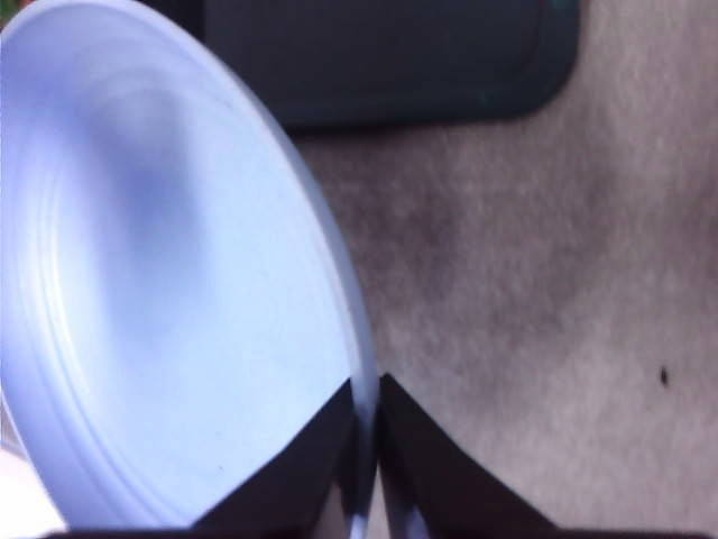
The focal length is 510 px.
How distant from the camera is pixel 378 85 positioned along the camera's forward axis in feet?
0.71

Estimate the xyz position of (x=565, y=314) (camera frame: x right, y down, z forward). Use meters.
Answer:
(0.070, 0.017, 0.181)

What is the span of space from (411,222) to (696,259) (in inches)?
3.99

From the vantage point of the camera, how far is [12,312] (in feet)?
0.69

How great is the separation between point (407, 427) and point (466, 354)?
0.356 ft

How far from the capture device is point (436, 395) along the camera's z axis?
204 millimetres

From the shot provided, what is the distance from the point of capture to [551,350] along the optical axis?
183 millimetres

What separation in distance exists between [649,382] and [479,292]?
6.4 cm

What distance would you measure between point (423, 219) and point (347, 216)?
0.124 ft

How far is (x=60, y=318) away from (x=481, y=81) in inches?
7.65

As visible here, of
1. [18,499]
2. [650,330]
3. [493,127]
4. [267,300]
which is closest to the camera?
[267,300]

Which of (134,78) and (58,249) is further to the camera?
(58,249)

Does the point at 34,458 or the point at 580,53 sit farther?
the point at 34,458

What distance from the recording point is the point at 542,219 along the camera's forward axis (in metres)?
0.19

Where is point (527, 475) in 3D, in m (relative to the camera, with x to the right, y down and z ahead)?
(0.058, 0.075, 0.185)

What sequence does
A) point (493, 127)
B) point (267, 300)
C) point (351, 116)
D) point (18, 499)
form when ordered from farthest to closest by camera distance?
point (18, 499) > point (351, 116) > point (493, 127) > point (267, 300)

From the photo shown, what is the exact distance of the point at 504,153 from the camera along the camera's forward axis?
19.4 cm

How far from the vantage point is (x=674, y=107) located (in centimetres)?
16.6

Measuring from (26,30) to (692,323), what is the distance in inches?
8.68

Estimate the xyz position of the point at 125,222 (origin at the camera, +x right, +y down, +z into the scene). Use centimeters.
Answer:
(-8.7, -1.6, 18.2)

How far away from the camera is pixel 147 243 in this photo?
0.580 feet

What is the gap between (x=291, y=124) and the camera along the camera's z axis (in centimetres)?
23.9

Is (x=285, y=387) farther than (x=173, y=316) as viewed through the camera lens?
No
